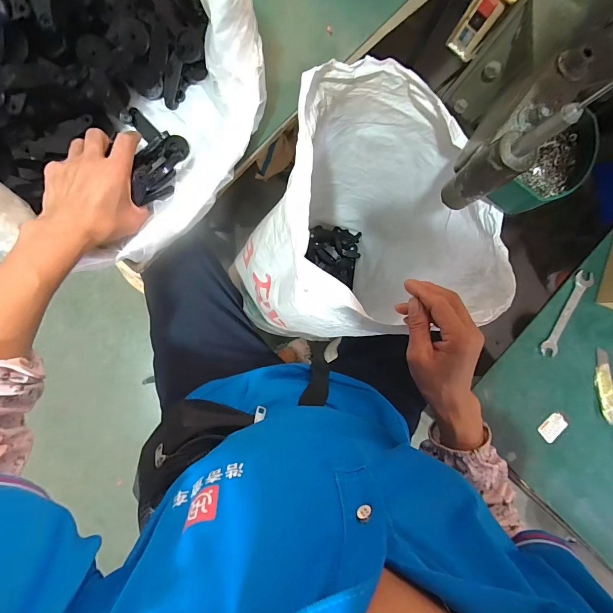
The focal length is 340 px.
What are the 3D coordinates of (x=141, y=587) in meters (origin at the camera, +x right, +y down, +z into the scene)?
(-0.085, 0.145, 0.173)

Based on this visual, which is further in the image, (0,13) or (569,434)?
(569,434)

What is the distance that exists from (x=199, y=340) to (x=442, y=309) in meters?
0.37

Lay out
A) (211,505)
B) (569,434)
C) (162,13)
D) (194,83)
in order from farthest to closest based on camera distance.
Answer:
(569,434) > (194,83) > (162,13) > (211,505)

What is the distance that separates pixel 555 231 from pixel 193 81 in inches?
59.62

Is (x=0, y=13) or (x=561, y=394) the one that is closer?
(x=0, y=13)

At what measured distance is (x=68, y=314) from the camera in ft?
3.98

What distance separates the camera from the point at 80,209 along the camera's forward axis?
0.33 meters

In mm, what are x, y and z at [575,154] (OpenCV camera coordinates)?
(330, -186, 412)

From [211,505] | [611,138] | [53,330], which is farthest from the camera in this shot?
[53,330]

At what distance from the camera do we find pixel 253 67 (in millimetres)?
363

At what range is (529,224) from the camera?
60.82 inches

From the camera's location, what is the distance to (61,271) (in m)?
0.31

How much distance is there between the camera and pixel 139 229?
391 millimetres

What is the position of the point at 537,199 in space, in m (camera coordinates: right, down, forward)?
(0.277, -0.128, 0.403)

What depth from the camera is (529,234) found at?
1.59m

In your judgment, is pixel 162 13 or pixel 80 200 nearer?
pixel 80 200

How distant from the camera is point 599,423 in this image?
52.3 centimetres

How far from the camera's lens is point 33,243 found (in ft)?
0.99

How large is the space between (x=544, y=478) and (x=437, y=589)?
45.7 centimetres

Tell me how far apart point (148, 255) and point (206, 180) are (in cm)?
11.6

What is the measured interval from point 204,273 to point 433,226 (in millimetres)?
435

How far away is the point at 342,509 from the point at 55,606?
0.511ft
